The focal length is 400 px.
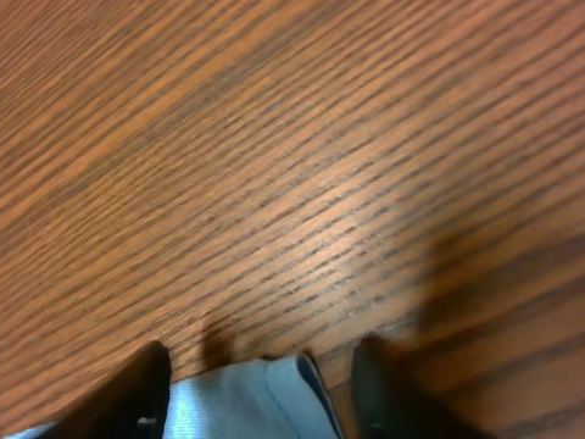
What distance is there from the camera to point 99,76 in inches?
5.13

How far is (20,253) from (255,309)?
3.58 inches

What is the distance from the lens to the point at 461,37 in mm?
101

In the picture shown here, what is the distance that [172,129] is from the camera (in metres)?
0.121

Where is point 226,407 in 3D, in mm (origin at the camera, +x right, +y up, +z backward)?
(-18, -52, -107)

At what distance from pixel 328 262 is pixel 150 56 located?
0.288 ft

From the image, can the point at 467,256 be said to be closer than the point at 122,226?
Yes

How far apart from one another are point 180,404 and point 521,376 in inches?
3.42

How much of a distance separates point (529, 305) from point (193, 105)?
0.103 m

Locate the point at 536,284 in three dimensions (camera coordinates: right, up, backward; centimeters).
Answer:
(5.4, -1.4, -9.2)

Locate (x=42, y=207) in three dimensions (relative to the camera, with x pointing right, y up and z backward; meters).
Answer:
(-0.088, 0.004, -0.132)

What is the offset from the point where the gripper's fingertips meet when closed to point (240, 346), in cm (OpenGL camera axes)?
(-0.6, -0.1, -1.4)

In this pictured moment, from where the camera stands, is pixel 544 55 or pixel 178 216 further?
pixel 178 216

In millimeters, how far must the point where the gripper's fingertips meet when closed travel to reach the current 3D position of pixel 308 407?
18

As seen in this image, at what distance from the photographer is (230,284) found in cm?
11.1

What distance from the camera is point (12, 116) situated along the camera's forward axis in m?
0.140

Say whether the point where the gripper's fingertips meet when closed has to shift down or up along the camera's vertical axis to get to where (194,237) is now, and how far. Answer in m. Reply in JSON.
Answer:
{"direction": "up", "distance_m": 0.029}

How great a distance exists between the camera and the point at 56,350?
0.125 m

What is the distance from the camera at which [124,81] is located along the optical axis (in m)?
0.127

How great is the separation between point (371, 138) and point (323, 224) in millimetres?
26

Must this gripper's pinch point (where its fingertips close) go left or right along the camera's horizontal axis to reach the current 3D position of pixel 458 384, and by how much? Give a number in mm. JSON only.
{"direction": "right", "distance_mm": 46}

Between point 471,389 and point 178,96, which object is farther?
point 178,96

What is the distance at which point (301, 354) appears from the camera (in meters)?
0.104

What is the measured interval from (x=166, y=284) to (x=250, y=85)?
0.064 metres

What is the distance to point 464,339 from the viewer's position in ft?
0.311
